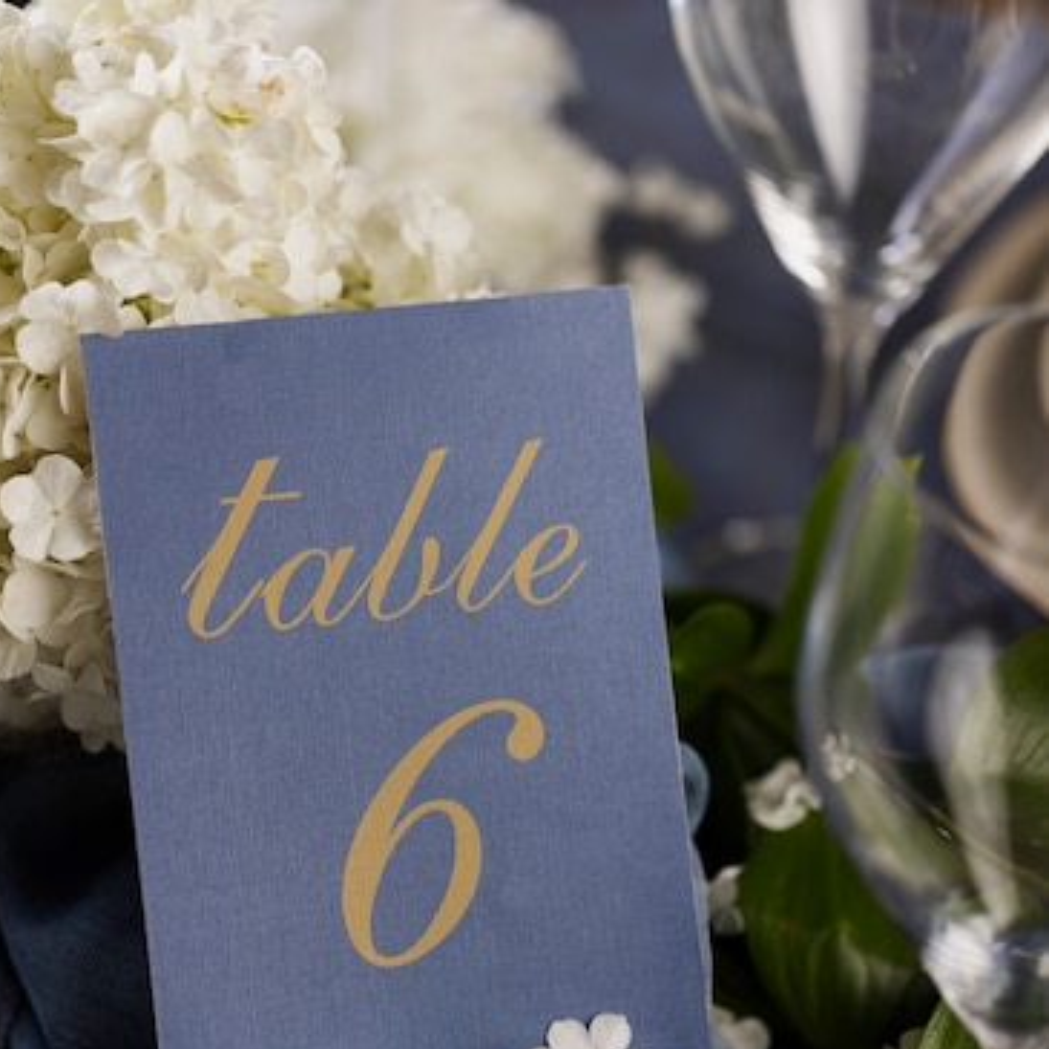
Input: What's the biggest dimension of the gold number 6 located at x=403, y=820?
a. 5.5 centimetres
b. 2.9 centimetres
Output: a.
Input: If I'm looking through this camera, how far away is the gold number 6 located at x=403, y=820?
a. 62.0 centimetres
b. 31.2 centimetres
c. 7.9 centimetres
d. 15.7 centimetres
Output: a.
